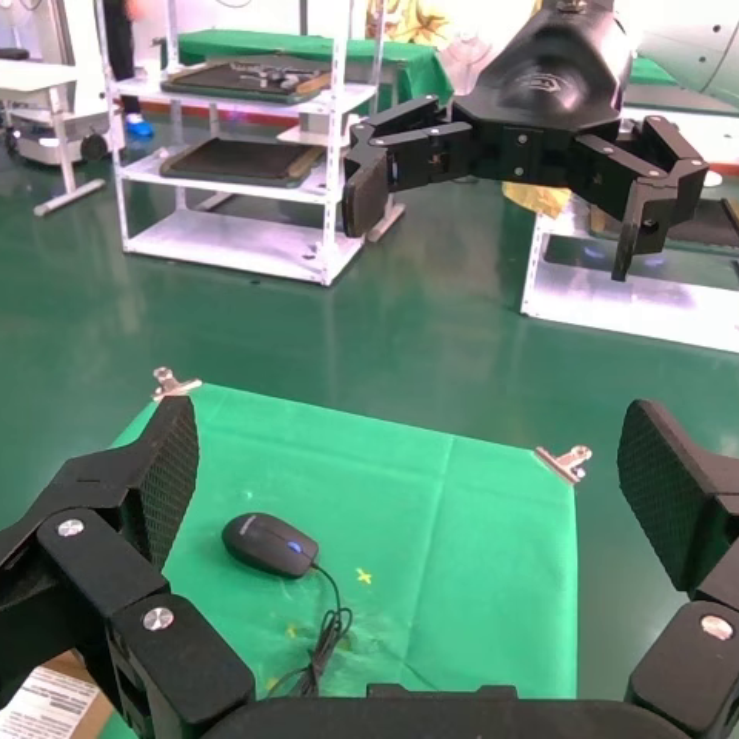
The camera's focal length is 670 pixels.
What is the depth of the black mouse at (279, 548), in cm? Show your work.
Actual span ≈ 10.2 cm
Opposite edges: (224, 526), (313, 562)
Span in pixels = √((313 - 224)² + (562 - 526)²) = 96 px
Distance = focal length · actual span / span in pixels = 670 · 10.2 / 96 = 71.2 cm
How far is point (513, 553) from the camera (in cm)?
76.6
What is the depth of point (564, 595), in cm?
72.0
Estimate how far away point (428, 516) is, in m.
0.805
